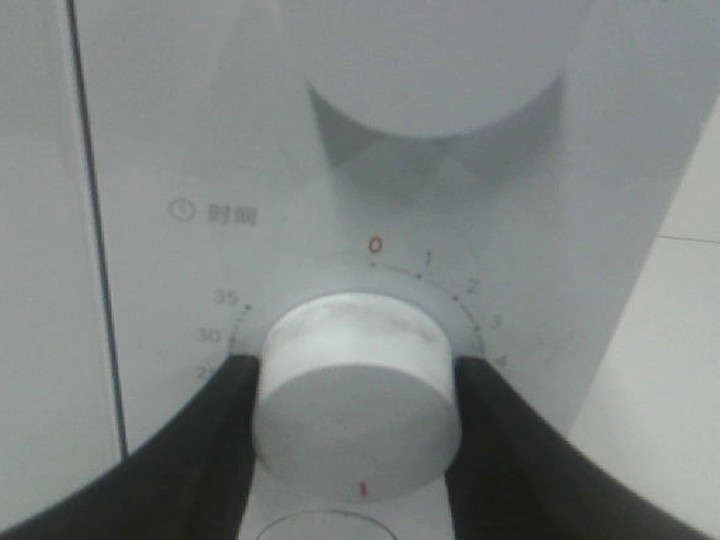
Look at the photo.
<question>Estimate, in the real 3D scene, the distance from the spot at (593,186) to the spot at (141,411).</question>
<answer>94 millimeters</answer>
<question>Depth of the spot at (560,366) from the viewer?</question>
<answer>124 millimeters</answer>
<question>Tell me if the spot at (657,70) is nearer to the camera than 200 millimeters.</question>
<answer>Yep</answer>
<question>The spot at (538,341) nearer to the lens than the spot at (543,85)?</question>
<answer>Nope</answer>
